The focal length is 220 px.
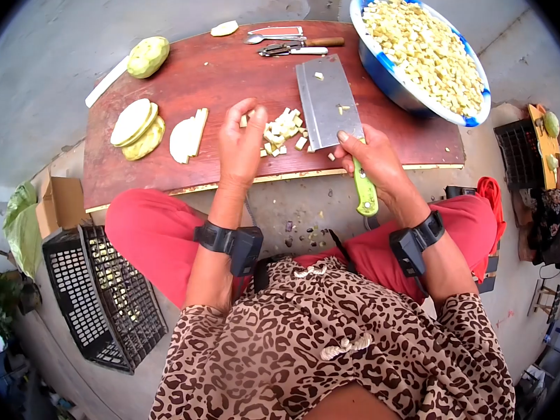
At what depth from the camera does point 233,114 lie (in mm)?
267

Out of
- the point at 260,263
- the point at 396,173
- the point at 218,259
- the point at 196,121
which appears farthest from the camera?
the point at 260,263

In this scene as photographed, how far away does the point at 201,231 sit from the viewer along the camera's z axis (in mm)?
285

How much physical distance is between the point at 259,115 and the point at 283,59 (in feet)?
0.792

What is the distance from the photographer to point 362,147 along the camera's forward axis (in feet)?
0.860

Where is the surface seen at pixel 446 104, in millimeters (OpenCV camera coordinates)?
(310, -199, 274)

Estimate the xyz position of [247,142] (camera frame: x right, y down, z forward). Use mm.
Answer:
(-41, -85, 259)

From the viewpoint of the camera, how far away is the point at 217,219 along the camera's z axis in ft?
0.919

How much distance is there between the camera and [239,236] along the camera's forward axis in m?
0.268

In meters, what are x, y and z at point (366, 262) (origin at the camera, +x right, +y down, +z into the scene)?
(0.159, 0.096, 0.365)

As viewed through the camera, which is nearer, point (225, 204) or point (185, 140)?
point (225, 204)

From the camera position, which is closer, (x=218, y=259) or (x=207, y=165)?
(x=218, y=259)

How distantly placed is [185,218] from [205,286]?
12.6cm

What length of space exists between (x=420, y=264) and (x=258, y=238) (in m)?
0.220

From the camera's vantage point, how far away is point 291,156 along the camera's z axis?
0.386 metres

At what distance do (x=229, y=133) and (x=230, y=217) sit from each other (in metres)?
0.113

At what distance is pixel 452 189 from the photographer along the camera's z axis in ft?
1.247

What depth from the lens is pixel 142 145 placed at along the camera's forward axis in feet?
1.171

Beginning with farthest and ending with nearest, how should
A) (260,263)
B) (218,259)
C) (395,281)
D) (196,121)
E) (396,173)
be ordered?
1. (260,263)
2. (196,121)
3. (395,281)
4. (218,259)
5. (396,173)

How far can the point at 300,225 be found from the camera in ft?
2.202

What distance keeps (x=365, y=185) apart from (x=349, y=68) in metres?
0.301

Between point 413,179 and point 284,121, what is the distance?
0.580 meters
